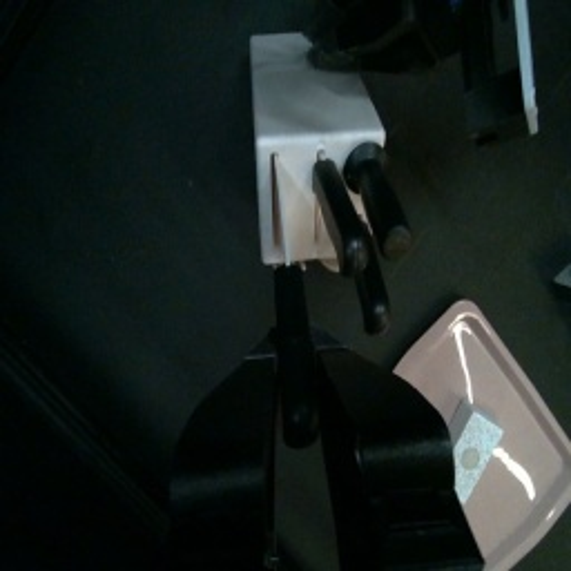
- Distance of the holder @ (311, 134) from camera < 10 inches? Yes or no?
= Yes.
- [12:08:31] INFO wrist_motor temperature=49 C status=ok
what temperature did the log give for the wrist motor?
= the log gave the wrist motor temperature as 49 C.
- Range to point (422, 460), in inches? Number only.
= 2.8
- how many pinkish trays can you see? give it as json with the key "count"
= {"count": 1}
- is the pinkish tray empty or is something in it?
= it's not empty, there's a small speckled block in it.
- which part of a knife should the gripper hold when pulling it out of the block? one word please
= handle
